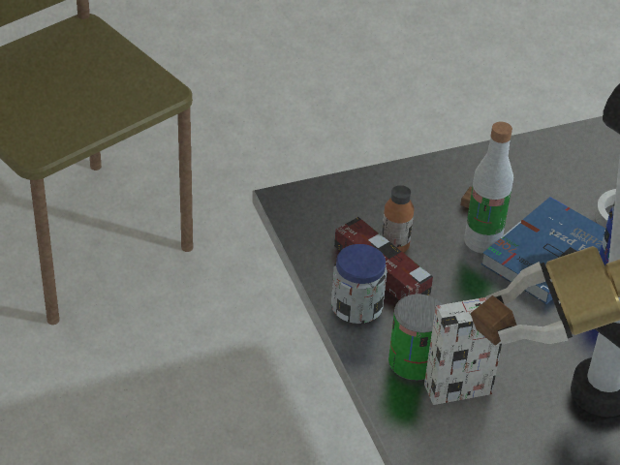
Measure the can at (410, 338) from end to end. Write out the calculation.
True size ~ 12.4 cm
Edge pixels: (402, 376), (420, 294)
Apparent size = sqrt((420 - 402)**2 + (376 - 294)**2) = 84 px
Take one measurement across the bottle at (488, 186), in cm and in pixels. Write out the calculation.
True size ~ 5.7 cm
Edge pixels: (473, 184), (510, 190)
Apparent size = sqrt((510 - 473)**2 + (190 - 184)**2) = 37 px
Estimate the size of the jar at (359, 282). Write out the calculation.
True size ~ 11.7 cm
Edge pixels: (356, 323), (362, 245)
Apparent size = sqrt((362 - 356)**2 + (323 - 245)**2) = 78 px
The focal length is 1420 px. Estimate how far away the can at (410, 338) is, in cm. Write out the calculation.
Distance = focal length * true size / apparent size = 1420 * 12.4 / 84 = 209.6 cm
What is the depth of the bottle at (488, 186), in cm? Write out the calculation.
Distance = focal length * true size / apparent size = 1420 * 5.7 / 37 = 218.8 cm
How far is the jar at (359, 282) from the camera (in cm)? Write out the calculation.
Distance = focal length * true size / apparent size = 1420 * 11.7 / 78 = 213.0 cm
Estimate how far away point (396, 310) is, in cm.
200.1
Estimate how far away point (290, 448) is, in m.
2.98
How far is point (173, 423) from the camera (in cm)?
301.4
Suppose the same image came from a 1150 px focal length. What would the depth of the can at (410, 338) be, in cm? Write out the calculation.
Distance = focal length * true size / apparent size = 1150 * 12.4 / 84 = 169.8 cm
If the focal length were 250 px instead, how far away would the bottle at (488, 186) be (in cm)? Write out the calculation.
Distance = focal length * true size / apparent size = 250 * 5.7 / 37 = 38.5 cm
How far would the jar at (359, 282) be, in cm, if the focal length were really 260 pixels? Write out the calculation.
Distance = focal length * true size / apparent size = 260 * 11.7 / 78 = 39.0 cm
